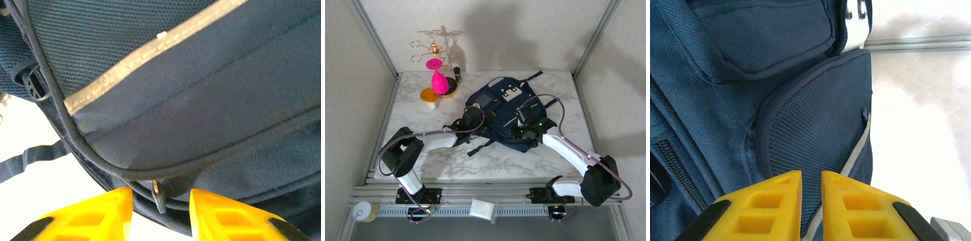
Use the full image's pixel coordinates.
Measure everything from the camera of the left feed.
> What forward distance along the gripper's pointing direction separates the fingertips from the strap at (30,160) in inches? Use a full sentence.
Counting only the direction the gripper points, the strap at (30,160) is ahead of the jaw tips by 4.9 inches.
> The gripper must shift which way to line up with the strap at (30,160), left or right? Tell me briefly.
The strap at (30,160) is positioned to the gripper's left.
